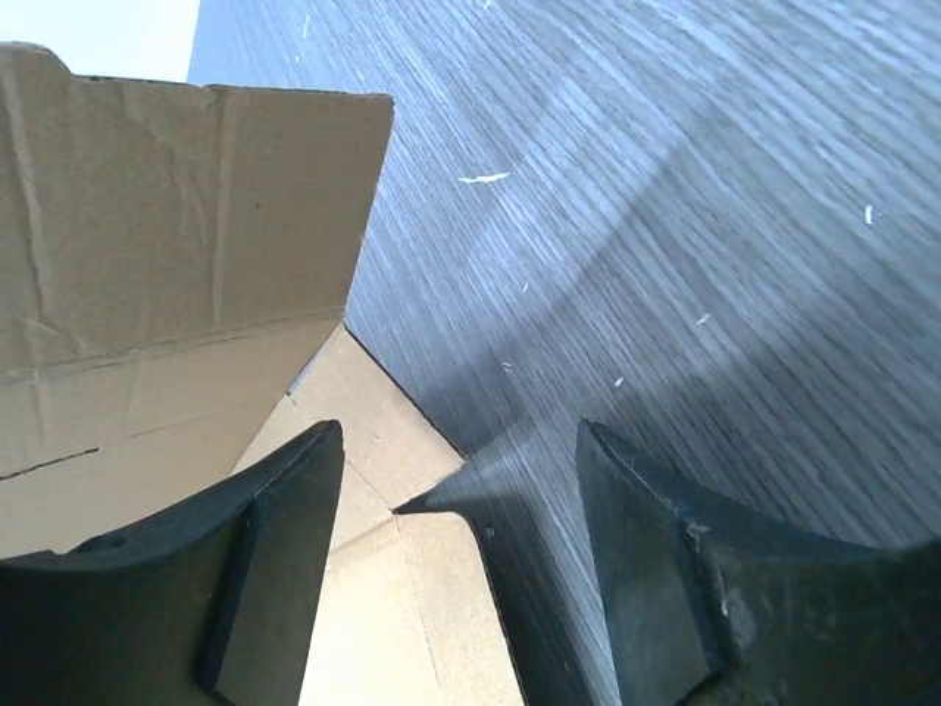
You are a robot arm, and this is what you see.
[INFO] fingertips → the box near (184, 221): 79 millimetres.
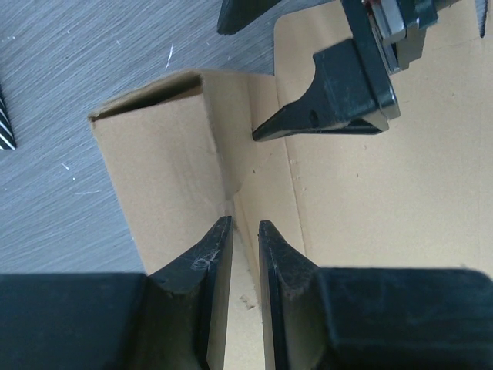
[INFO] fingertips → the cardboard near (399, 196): 226 millimetres.
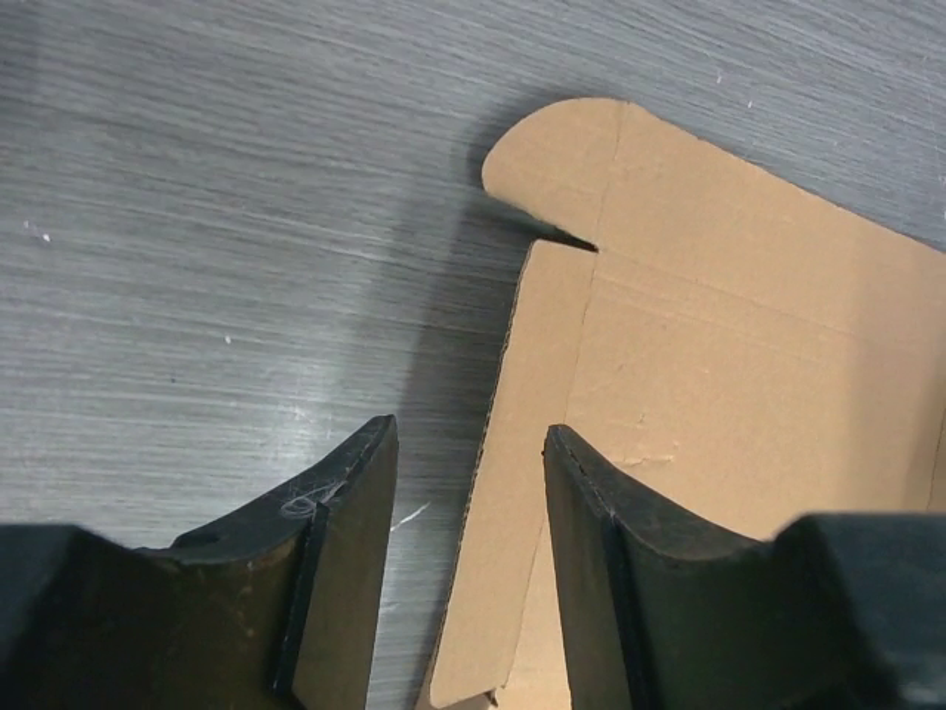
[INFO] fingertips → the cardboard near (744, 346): 188 millimetres.
